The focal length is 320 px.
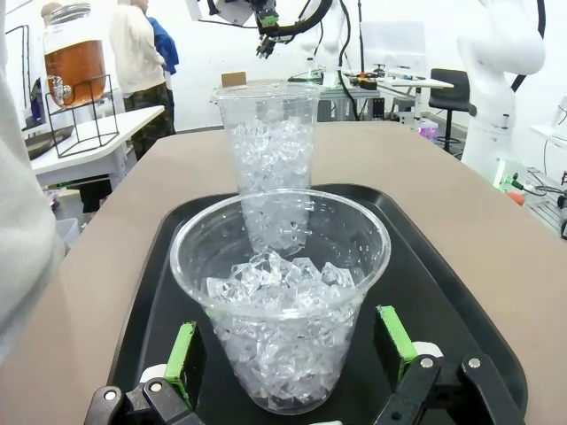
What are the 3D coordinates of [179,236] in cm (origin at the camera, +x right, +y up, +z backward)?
(-4.6, -0.8, -13.7)

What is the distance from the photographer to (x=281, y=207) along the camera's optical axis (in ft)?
0.562

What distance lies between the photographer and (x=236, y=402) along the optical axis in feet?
0.574

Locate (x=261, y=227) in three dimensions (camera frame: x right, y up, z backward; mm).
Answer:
(-12, -5, -173)

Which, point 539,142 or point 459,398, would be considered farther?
point 539,142

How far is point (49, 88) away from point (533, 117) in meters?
3.142

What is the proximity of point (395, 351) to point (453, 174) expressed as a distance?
424mm

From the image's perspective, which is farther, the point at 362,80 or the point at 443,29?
the point at 443,29

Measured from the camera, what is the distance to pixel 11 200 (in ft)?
0.875

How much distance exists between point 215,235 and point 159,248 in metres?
0.175

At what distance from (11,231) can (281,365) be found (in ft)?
1.088

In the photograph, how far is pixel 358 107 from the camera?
2.125 meters

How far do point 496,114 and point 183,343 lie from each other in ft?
2.321

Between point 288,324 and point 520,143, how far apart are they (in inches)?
125.02

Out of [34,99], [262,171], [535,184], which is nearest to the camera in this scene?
[262,171]

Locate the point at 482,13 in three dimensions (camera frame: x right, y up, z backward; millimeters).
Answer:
(413, 427, -479)

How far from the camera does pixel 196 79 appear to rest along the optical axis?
3.453 m

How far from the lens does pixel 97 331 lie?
223 millimetres

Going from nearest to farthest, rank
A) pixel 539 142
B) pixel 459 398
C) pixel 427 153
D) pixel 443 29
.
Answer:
1. pixel 459 398
2. pixel 427 153
3. pixel 539 142
4. pixel 443 29

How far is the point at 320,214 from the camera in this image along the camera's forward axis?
0.555 ft

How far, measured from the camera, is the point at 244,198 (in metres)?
0.168

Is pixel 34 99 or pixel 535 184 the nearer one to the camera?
pixel 535 184

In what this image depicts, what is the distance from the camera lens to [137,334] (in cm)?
21.4
